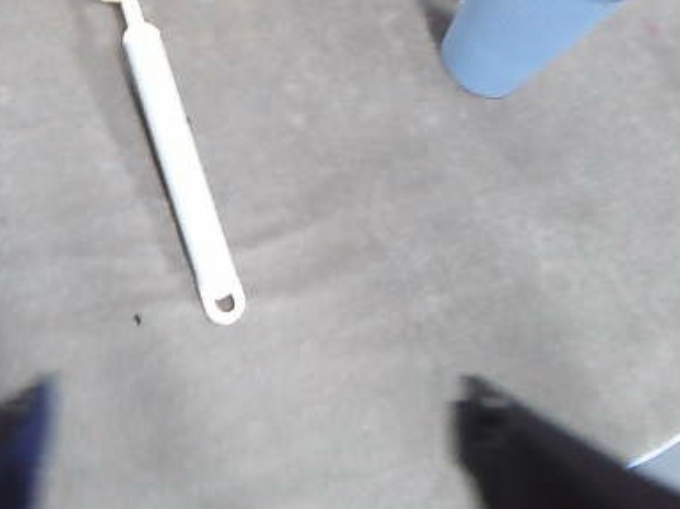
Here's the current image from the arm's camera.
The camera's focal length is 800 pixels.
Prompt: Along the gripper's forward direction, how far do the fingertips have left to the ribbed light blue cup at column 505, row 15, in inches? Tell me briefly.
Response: 13.5 in forward.

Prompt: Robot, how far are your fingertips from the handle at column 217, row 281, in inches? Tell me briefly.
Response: About 9.9 in straight-line.

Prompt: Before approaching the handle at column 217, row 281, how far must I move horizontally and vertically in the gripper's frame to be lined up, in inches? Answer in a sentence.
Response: It's 0.7 in to the left and 3.2 in down.

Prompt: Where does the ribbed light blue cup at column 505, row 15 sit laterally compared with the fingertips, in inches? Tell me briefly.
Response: 5.3 in to the right or so.

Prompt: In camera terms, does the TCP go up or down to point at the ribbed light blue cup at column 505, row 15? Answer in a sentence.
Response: That's a move up.

